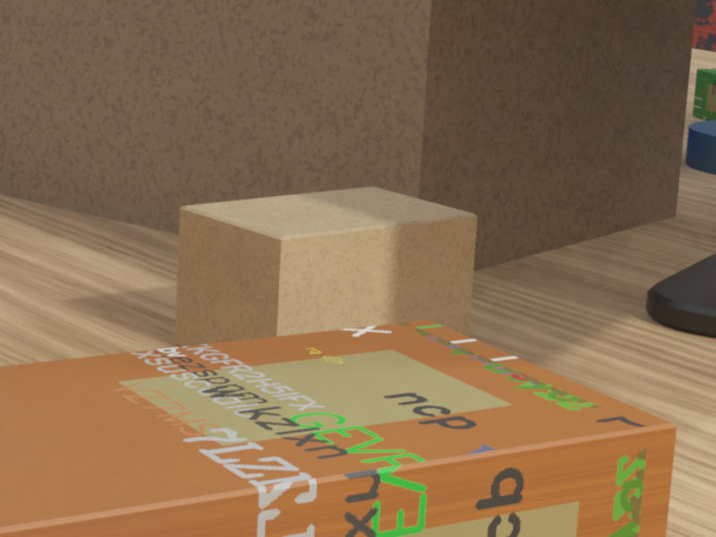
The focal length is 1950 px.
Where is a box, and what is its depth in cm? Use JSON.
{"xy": [321, 265], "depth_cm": 56.2}
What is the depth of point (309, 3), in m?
0.698
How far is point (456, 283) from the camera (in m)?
0.600
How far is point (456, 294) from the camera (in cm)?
60.2
